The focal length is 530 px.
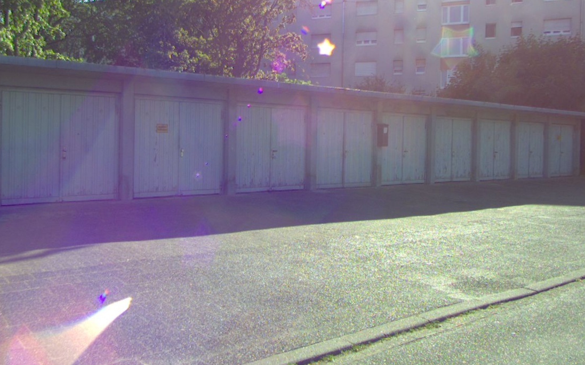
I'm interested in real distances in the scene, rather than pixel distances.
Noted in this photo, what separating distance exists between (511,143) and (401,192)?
9.24 metres

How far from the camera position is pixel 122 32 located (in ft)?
99.0

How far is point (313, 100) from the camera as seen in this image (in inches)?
586

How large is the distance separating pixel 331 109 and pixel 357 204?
401 centimetres

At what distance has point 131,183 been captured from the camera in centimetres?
1130

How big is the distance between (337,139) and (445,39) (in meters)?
36.8

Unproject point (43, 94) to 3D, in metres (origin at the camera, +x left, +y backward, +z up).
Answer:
(5.01, -10.03, 1.69)

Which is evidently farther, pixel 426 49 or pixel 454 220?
pixel 426 49

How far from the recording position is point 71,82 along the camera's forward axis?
10.3m

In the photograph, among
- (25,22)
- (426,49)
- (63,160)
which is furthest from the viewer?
(426,49)

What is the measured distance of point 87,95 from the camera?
10.6 m

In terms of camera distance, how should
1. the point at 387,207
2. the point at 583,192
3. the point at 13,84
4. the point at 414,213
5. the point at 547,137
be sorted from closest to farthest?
1. the point at 13,84
2. the point at 414,213
3. the point at 387,207
4. the point at 583,192
5. the point at 547,137

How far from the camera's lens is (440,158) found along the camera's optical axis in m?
19.4

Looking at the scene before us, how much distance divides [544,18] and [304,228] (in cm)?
4299

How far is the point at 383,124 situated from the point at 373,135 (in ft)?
1.40

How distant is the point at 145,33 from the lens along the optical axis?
97.0 feet

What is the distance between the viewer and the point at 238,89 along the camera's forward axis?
1311 centimetres

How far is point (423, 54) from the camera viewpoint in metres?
47.2

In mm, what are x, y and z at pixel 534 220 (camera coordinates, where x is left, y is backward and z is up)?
(-4600, -11161, -668)

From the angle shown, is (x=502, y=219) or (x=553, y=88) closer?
(x=502, y=219)

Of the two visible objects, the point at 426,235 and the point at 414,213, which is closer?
the point at 426,235

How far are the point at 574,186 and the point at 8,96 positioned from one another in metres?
17.9

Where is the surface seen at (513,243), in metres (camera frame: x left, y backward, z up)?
(-3.35, -8.86, -0.87)
